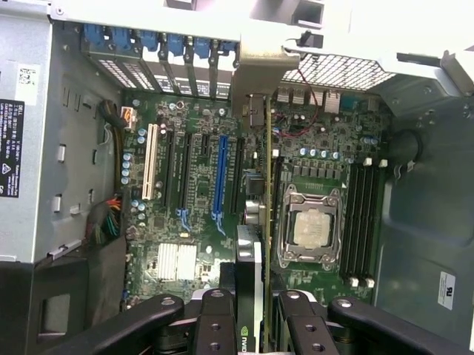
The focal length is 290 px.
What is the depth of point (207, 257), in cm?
35.0
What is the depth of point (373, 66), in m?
0.25
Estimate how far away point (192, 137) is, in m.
0.34
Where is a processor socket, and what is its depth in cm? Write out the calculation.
Position in the image: (309, 220)
Endpoints: (308, 262), (310, 195)
Apparent size = √((310 − 308)² + (262 − 195)²) = 67 px
Actual size ≈ 8.2 cm
Distance from the camera = focal length × actual size / apparent size = 290 × 8.2 / 67 = 35.5 cm
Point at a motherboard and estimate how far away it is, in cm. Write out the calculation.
Position in the image: (193, 162)
Endpoints: (123, 199), (379, 205)
Apparent size = √((379 − 123)² + (205 − 199)²) = 256 px
Actual size ≈ 31.0 cm
Distance from the camera = focal length × actual size / apparent size = 290 × 31.0 / 256 = 35.1 cm
